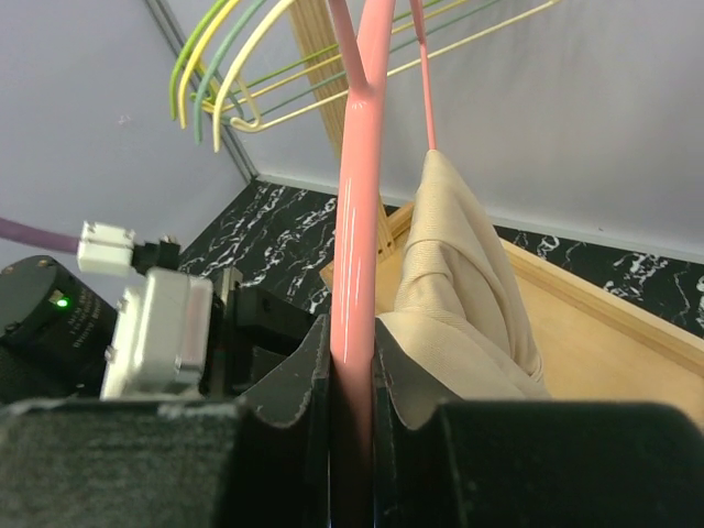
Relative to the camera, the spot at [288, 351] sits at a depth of 9.1 in.
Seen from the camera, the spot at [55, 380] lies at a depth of 8.2 in.
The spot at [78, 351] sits 8.2 in from the camera.
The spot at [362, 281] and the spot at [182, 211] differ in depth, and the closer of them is the spot at [362, 281].
